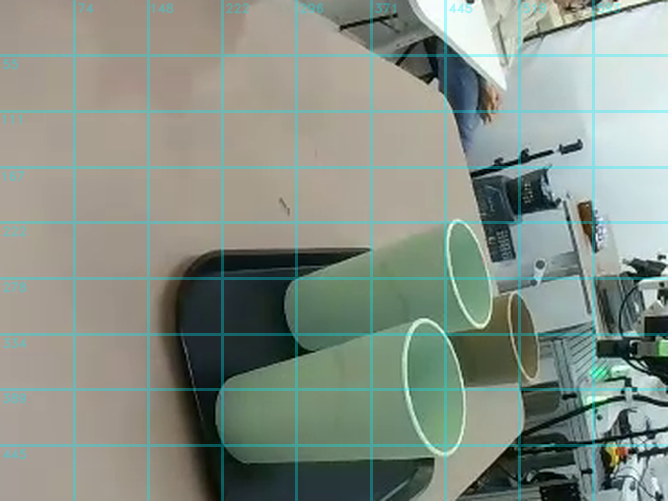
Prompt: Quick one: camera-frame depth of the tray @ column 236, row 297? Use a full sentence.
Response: The camera sees the tray @ column 236, row 297 at a depth of 48.6 centimeters.

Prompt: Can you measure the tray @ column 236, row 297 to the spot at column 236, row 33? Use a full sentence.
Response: In the real scene, the tray @ column 236, row 297 and the spot at column 236, row 33 are separated by 23.9 centimeters, point to point.

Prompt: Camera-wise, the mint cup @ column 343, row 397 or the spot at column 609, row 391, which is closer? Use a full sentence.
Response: Between the mint cup @ column 343, row 397 and the spot at column 609, row 391, the lens is nearest to the mint cup @ column 343, row 397.

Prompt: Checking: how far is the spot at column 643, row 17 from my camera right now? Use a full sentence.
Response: Along the camera's viewing axis, the spot at column 643, row 17 is 305.6 centimeters out.

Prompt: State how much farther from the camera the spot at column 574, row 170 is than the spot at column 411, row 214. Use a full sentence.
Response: The distance from the camera to the spot at column 574, row 170 minus the distance to the spot at column 411, row 214 comes out to 248.4 centimeters.

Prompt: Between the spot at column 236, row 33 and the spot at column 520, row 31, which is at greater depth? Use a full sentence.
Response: From the camera's viewpoint, the farther of the spot at column 236, row 33 and the spot at column 520, row 31 is the spot at column 520, row 31.

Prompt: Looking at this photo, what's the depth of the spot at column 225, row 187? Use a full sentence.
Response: The spot at column 225, row 187 appears at a camera distance of 50.8 centimeters.

